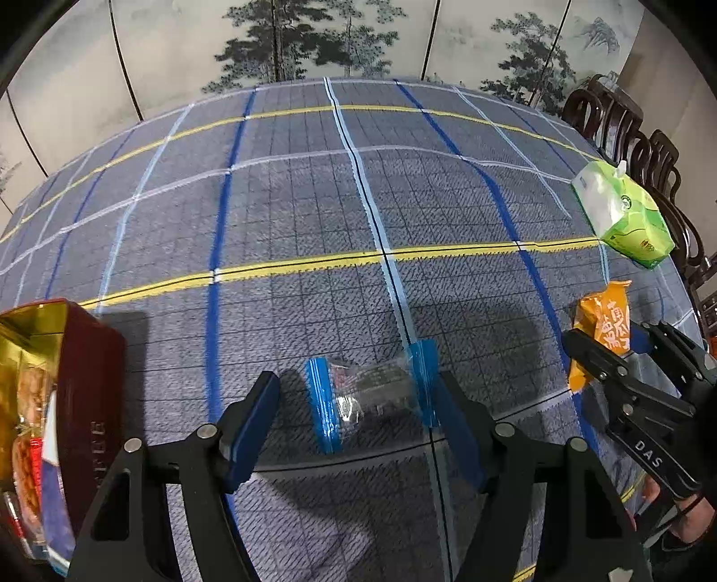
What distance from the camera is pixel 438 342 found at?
140 mm

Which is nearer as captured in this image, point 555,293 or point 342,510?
point 342,510

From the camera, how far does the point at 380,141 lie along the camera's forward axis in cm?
22.0

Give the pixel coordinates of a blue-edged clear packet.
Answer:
[372,394]

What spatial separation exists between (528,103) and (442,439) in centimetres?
128.7

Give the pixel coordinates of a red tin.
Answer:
(90,358)

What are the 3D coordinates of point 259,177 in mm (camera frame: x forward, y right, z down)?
(189, -76, -98)

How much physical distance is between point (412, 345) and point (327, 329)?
1.74 inches

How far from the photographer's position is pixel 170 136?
229mm

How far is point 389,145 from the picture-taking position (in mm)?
216

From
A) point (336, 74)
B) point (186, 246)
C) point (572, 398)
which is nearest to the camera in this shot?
point (572, 398)

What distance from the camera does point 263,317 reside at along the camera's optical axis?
139 mm

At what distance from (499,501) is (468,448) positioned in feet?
0.083

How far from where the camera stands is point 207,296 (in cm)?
14.3

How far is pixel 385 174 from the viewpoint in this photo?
0.641 feet

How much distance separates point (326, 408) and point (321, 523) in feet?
0.193

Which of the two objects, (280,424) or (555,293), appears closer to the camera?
(280,424)

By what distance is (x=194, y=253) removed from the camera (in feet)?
0.509

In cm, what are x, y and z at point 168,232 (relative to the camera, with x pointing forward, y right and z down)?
(16.2, -13.8, -5.2)
